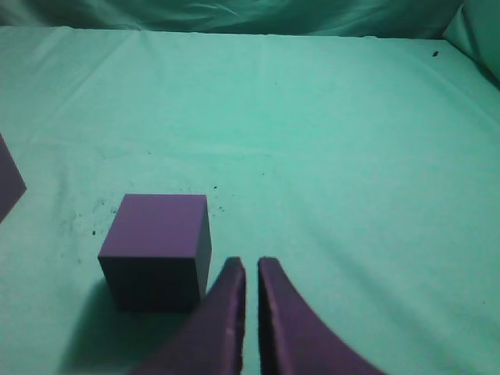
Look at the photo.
**Identify whether the small dark purple cube block seen at x=158, y=247 is left or right of the gripper in the image.**
left

**Work out how far the small dark purple cube block seen at x=158, y=247 is from the camera's viewpoint.**
21.9 cm

